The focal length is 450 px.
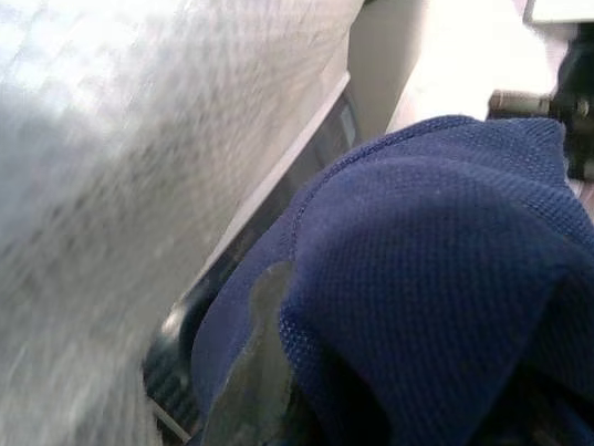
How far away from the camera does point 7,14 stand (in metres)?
0.091

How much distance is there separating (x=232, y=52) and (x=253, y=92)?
3.2 centimetres

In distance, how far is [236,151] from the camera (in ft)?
0.685

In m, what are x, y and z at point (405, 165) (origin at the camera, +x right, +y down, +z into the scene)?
(0.016, -0.008, 0.065)

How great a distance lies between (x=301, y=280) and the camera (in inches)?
2.41

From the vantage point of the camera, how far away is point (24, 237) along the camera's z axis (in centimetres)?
11.6

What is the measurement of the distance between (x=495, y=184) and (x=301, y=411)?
0.130ft

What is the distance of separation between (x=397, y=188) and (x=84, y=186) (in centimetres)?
9.7

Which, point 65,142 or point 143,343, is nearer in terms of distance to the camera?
point 65,142

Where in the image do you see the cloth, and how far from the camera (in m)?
[437, 284], 0.053 m

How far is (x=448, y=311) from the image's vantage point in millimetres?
52

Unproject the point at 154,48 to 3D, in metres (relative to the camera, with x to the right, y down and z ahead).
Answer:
(-0.040, -0.049, 0.126)

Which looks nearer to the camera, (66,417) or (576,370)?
(576,370)

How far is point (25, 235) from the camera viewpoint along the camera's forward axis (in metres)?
0.116

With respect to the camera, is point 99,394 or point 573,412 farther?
point 99,394

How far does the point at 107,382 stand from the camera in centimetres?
18.3

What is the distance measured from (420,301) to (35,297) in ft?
0.391

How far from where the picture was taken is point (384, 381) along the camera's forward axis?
0.055 meters
